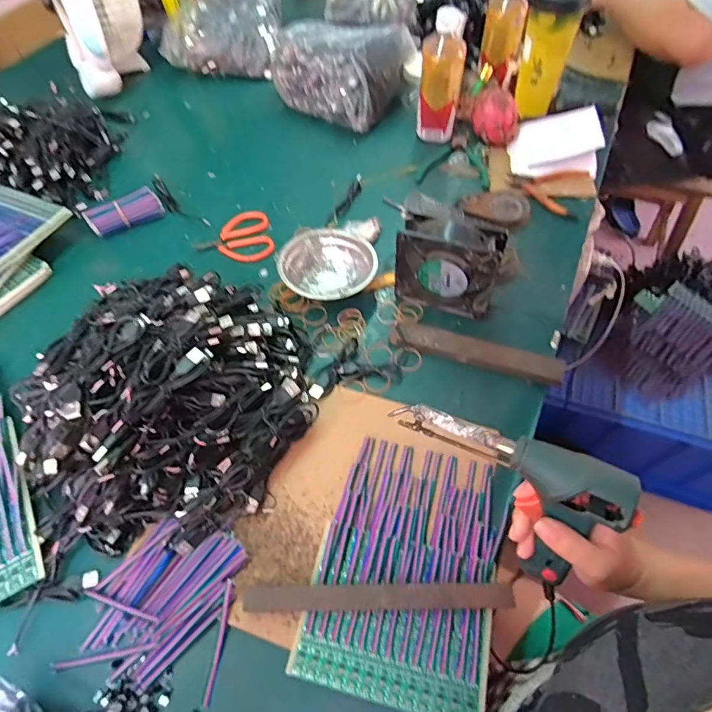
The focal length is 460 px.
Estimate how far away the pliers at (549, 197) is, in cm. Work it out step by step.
Opposite edges: (513, 186), (594, 179)
Actual size across the line of sight ≈ 12.5 cm
Size in pixels = sqrt((594 - 513)^2 + (186 - 179)^2) = 81 px
Distance = focal length * actual size / size in pixels = 460 * 12.5 / 81 = 71.0 cm
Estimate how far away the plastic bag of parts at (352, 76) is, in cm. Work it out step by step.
Opposite edges: (273, 51), (414, 51)
Actual size across the line of sight ≈ 25.7 cm
Size in pixels = 414 - 273 = 141 px
Distance = focal length * actual size / size in pixels = 460 * 25.7 / 141 = 83.8 cm
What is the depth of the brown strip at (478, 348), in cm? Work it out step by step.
Opposite edges: (394, 330), (564, 376)
Actual size across the line of sight ≈ 21.3 cm
Size in pixels = sqrt((564 - 394)^2 + (376 - 330)^2) = 176 px
Distance = focal length * actual size / size in pixels = 460 * 21.3 / 176 = 55.7 cm
